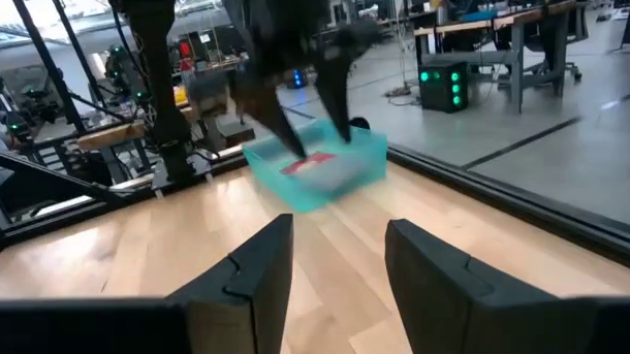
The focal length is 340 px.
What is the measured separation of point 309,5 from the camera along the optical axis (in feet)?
0.823

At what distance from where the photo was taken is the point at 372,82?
549.9cm

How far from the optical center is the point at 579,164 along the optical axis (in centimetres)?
206.1

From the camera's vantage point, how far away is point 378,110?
413.0 cm

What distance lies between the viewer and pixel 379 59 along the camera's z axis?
19.253 feet

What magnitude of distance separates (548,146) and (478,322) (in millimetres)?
2814

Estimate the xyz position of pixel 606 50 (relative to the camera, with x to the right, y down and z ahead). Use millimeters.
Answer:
(3553, -1547, 4085)

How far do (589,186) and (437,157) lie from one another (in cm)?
95.8

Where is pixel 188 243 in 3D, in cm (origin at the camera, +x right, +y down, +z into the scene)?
(-18.8, 9.8, 49.8)

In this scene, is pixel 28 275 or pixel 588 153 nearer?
pixel 28 275

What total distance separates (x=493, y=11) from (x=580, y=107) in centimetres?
114.2

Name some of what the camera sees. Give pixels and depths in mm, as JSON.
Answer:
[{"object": "bin", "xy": [317, 168], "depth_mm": 488}]

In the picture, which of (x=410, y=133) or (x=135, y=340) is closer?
(x=135, y=340)

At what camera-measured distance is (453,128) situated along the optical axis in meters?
3.055

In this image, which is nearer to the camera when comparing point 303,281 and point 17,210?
point 303,281

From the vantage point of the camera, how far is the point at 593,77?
3.493m

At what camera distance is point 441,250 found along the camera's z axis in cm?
7.9

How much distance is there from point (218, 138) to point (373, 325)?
2.128 metres
